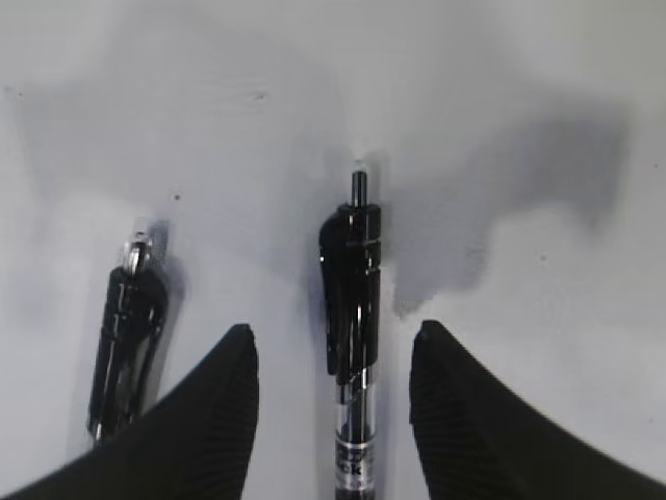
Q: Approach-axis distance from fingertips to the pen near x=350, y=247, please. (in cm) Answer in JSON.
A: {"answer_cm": 1.5}
